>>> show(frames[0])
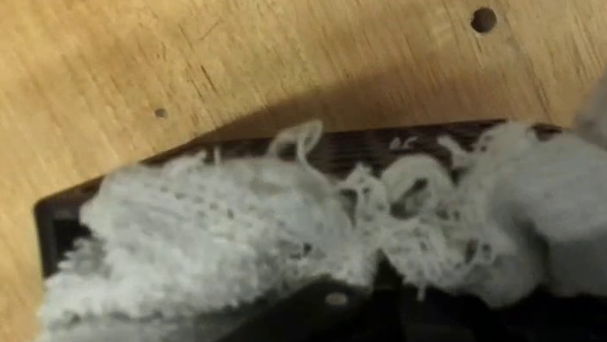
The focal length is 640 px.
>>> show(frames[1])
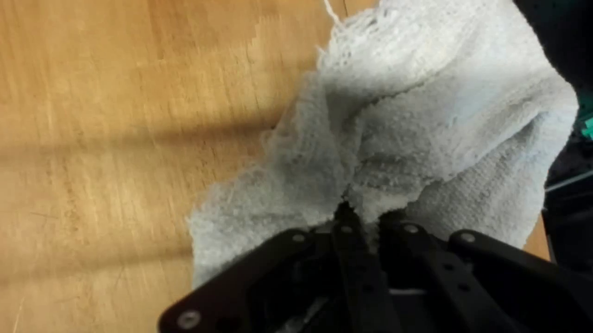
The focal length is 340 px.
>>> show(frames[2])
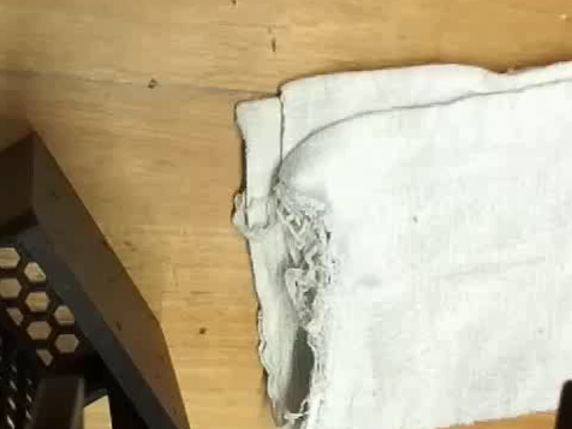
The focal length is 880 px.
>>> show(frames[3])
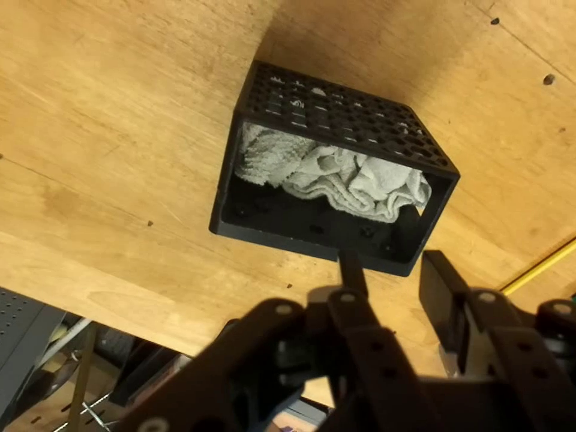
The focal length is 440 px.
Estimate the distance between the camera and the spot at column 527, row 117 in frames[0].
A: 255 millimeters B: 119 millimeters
A
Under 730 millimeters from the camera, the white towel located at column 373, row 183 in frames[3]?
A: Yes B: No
A
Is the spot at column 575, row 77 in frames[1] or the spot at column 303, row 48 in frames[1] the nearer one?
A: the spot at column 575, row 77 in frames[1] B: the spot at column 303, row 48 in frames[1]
B
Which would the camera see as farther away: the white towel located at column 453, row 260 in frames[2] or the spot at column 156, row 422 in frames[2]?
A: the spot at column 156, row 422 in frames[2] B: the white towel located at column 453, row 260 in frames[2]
B
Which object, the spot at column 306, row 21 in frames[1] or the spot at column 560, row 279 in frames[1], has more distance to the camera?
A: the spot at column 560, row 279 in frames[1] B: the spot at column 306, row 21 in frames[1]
B
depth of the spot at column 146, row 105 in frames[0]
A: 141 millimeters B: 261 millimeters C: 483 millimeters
B
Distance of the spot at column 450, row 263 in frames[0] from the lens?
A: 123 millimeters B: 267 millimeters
A
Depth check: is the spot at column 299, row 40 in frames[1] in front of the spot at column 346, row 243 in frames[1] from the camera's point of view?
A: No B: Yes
A
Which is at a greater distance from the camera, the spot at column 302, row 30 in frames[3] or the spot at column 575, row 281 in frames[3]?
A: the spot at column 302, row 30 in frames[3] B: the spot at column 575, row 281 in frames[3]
B
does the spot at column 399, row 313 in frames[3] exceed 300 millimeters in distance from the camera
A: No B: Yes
B
